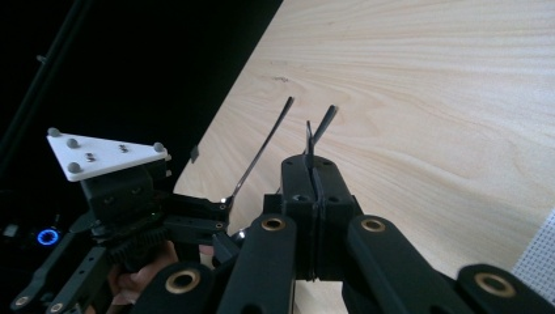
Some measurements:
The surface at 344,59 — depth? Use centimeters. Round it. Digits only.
28
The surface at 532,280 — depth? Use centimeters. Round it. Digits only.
11
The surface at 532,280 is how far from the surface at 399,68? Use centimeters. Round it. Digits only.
15
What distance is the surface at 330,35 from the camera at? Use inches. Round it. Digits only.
13
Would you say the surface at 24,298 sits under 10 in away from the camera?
Yes.
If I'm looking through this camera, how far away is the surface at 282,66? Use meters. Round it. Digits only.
0.39
